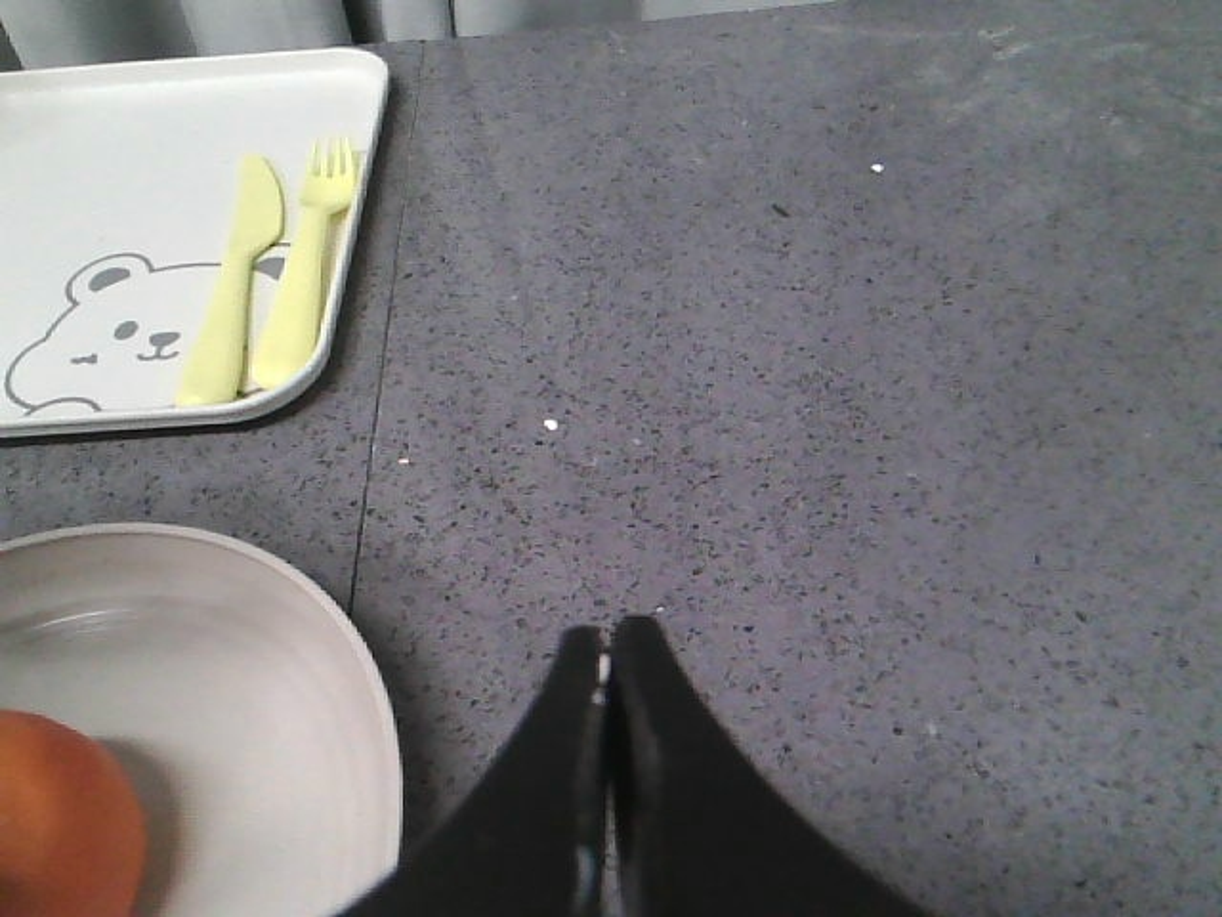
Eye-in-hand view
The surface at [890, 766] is 0 centimeters above the work surface.
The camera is 25 centimeters above the work surface.
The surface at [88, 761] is 3 centimeters above the work surface.
